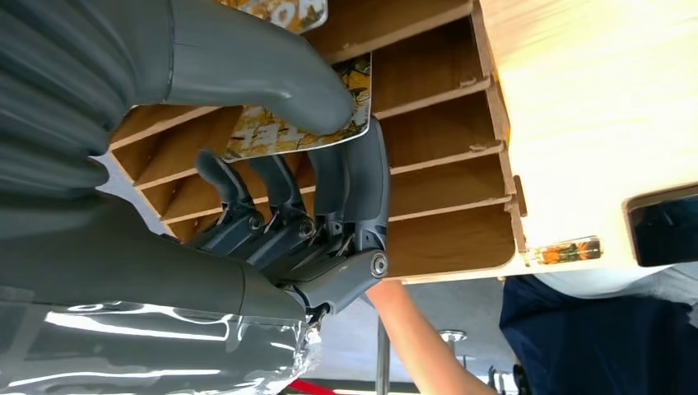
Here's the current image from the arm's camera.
Seen from the camera, point [517, 246] lies at a depth of 144 mm.
